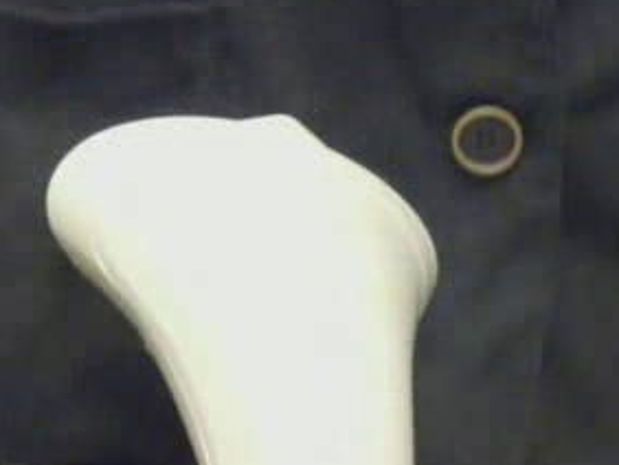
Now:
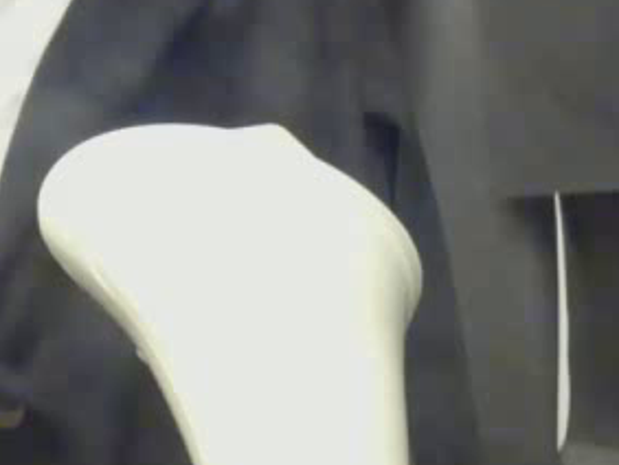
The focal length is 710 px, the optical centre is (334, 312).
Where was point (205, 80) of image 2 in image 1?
out of view
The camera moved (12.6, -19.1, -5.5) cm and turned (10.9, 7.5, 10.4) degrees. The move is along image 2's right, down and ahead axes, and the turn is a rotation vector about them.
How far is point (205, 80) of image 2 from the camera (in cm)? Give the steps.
In image 1: out of view, so can't triangulate
Estimated depth ≈ 30.7 cm
